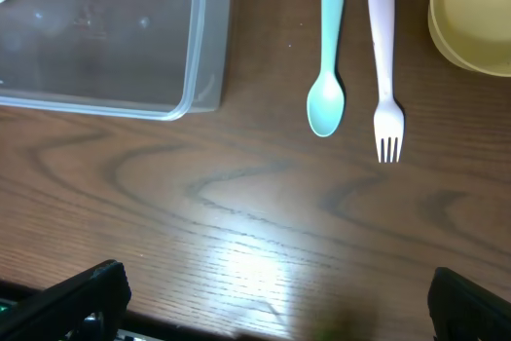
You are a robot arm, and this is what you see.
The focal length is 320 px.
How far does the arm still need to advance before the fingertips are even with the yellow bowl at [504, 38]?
21.4cm or so.
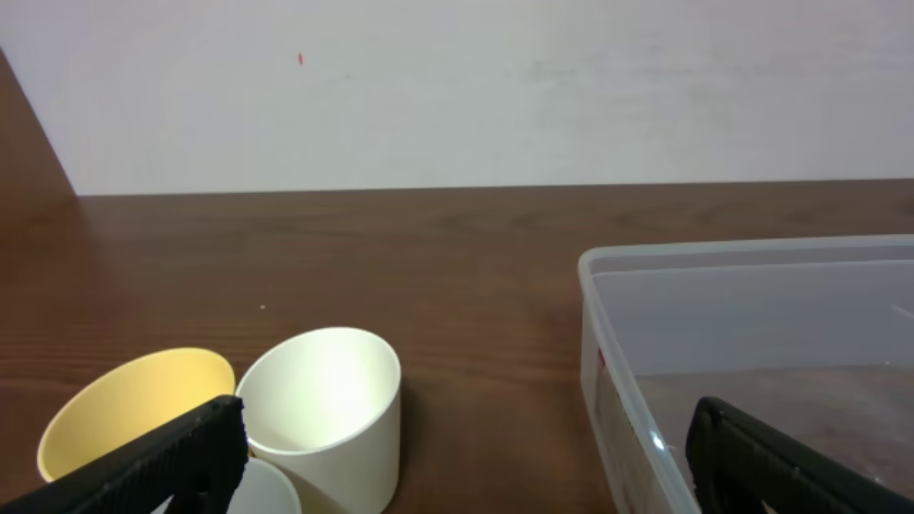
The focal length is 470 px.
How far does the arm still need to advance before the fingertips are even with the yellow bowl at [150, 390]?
11.1cm or so.
